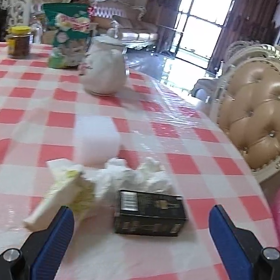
If I'm looking through this camera, how far away is the small black box at (149, 212)? A rough figure will do. Spell it out. -> twenty-five centimetres
Find the distance between the white sponge block at (97, 140) and the torn cream carton at (62, 193). A rough figure will do. Spell it out. -> thirteen centimetres
The small black box at (149, 212): how wide? A rough figure will do. Spell it out. -> five centimetres
